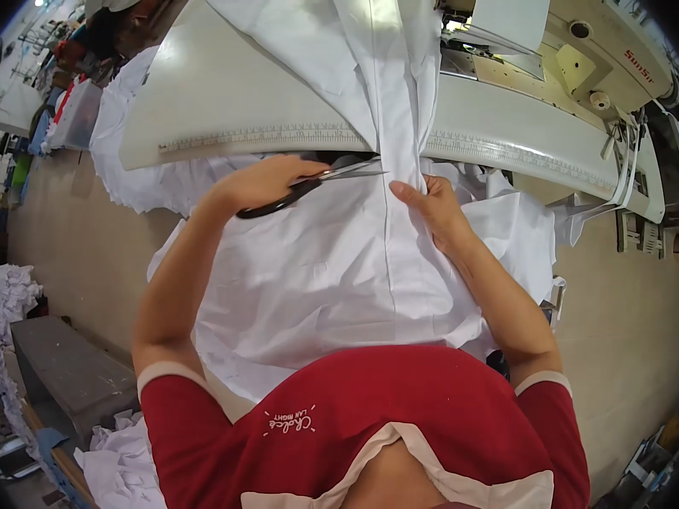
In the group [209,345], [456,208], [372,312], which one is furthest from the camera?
[209,345]

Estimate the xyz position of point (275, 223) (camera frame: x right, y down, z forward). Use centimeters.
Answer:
(-9.8, -4.8, 39.4)

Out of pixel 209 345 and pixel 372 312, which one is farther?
pixel 209 345

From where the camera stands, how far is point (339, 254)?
350 mm

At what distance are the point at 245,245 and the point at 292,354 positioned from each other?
7.22 inches

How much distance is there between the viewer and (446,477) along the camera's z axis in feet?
0.42

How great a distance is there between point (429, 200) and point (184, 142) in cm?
36.4

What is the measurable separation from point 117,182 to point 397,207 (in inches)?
39.43

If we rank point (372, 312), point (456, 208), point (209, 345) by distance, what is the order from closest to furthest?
point (456, 208) → point (372, 312) → point (209, 345)

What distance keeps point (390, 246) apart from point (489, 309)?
6.36 inches

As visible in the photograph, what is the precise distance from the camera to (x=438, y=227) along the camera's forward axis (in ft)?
0.95

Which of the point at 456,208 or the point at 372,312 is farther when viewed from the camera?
the point at 372,312

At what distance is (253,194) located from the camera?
252 mm

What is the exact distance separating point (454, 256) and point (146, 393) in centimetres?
38.5

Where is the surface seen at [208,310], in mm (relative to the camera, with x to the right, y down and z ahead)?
(-216, 91, 389)

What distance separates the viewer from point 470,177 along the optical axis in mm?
424

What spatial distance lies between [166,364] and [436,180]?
1.231 feet

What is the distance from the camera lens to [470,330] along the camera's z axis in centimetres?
28.3

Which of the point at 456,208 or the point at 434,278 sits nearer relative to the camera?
the point at 456,208

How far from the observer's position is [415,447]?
6.17 inches

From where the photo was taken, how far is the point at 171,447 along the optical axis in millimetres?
140

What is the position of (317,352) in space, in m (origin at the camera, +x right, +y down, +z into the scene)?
(-0.027, 0.119, 0.304)

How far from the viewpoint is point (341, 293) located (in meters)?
0.37
